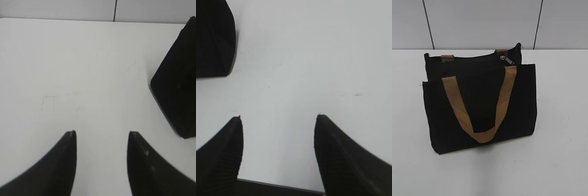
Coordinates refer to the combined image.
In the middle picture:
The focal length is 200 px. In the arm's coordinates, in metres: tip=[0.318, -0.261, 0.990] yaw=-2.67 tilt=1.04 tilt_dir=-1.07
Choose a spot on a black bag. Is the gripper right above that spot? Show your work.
Black bag: pixel (199, 36)
Spot straight below the gripper: (283, 190)
Offset right in the picture ≈ -0.141 m
Offset up in the picture ≈ 0.232 m
Picture right, in the arm's axes = (cos(yaw), sin(yaw)) = (cos(-2.67), sin(-2.67)) = (-0.891, -0.454)
Picture up, in the arm's axes = (-sin(yaw), cos(yaw)) = (0.454, -0.891)
Move = offset right * picture right + offset up * picture up = -0.141 * (-0.891, -0.454) + 0.232 * (0.454, -0.891) = (0.231, -0.143) m
Target = tip + move = (0.318, -0.261) + (0.231, -0.143) = (0.549, -0.404) m
Distance to move = sqrt(0.231^2 + (-0.143)^2) = 0.272 m
Lined up (within 0.02 m)? 0.272 >= 0.02, so no
